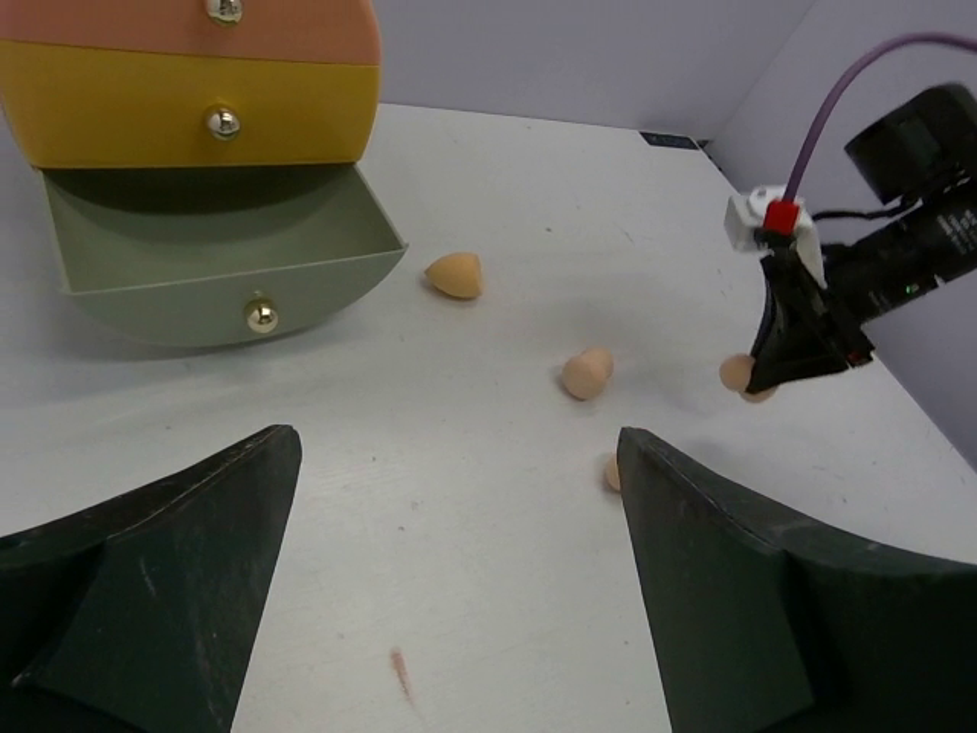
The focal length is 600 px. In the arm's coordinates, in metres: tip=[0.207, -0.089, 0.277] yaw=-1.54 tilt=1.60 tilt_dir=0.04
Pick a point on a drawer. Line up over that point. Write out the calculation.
Drawer: pixel (83, 107)
Spot straight below the gripper: (313, 687)
Gap right in the image ≈ -0.202 m
Gap up in the image ≈ 0.261 m
Image right, in the arm's axes = (cos(yaw), sin(yaw)) = (cos(-1.54), sin(-1.54)) = (0.031, -1.000)
Image up, in the arm's axes = (-sin(yaw), cos(yaw)) = (1.000, 0.031)
Move = gap right × image right + gap up × image up = -0.202 × (0.031, -1.000) + 0.261 × (1.000, 0.031) = (0.255, 0.210) m
Goal = tip + move = (0.207, -0.089) + (0.255, 0.210) = (0.462, 0.121) m
Distance to move = √(0.255² + 0.210²) = 0.330 m
Lined up already (within 0.02 m)? 0.330 ≥ 0.02, so no
